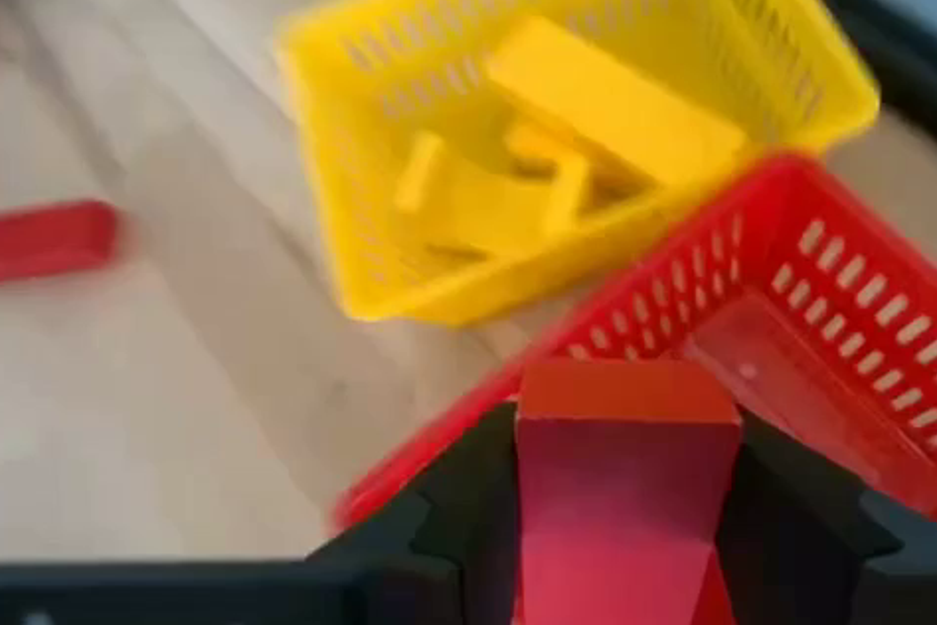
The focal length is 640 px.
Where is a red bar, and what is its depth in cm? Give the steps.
Location: (24, 242)
Endpoints: (21, 208), (31, 279)
Size in the image = sqrt((31 - 21)**2 + (279 - 208)**2) = 72 px
Physical size ~ 2.9 cm
Distance = focal length * physical size / size in the image = 640 * 2.9 / 72 = 25.8 cm
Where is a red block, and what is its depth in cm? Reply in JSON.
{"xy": [623, 487], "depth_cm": 9.2}
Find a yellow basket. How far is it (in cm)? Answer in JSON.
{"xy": [368, 93], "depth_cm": 22.6}
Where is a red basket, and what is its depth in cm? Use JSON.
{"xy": [900, 412], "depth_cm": 19.4}
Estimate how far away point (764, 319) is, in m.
0.214
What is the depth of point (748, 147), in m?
0.202
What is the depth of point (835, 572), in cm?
6.1
